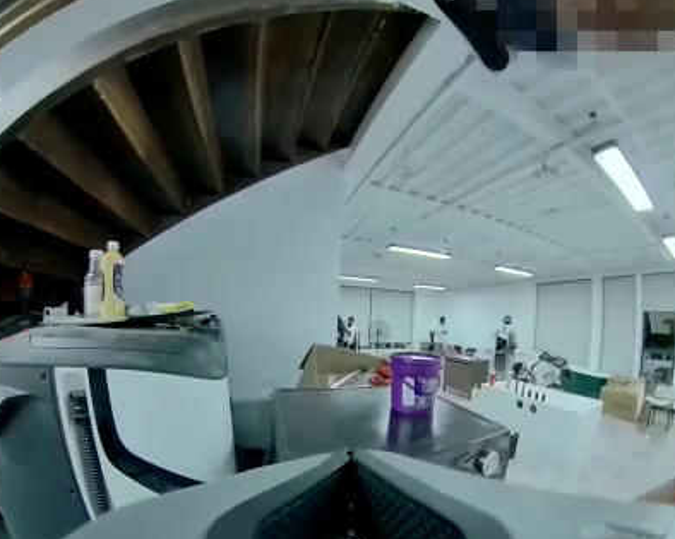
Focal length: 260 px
From the viewpoint of this photo, the point at (175,259) is one hundred sixty-four centimetres away.
The range from the camera to the point at (182,288) is one hundred sixty-three centimetres.
Looking through the camera, the point at (540,339) is about four hundred sixty centimetres away.
The depth of the point at (381,178) exceeds that of the point at (256,348) by one hundred four centimetres.
